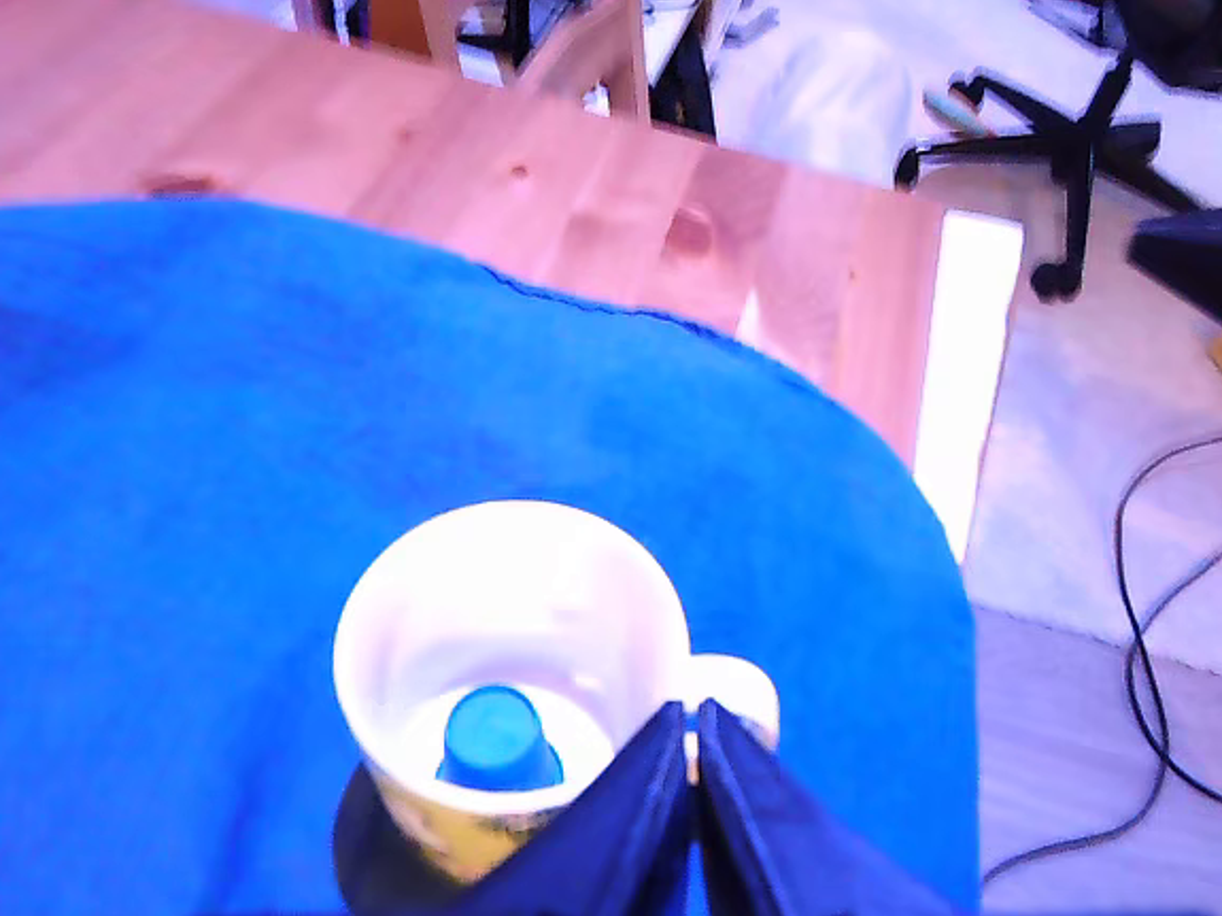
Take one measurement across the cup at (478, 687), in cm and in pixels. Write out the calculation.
Actual span ≈ 8.0 cm
Edge pixels: (358, 741), (678, 599)
Span in the image = sqrt((678 - 358)^2 + (741 - 599)^2) = 350 px
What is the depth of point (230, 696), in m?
0.278
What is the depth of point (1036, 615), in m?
1.251
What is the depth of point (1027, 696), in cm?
117.8
